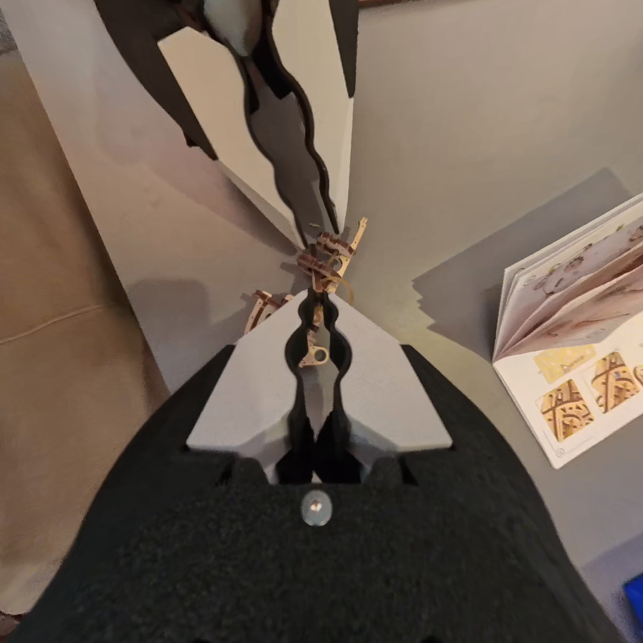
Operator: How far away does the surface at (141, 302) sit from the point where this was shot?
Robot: approx. 18.3 centimetres
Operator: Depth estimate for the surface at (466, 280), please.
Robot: approx. 19.4 centimetres
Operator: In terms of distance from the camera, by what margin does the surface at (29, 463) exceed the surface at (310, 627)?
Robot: approx. 18.3 centimetres
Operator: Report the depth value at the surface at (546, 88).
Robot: approx. 19.5 centimetres
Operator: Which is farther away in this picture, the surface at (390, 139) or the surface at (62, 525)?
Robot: the surface at (62, 525)
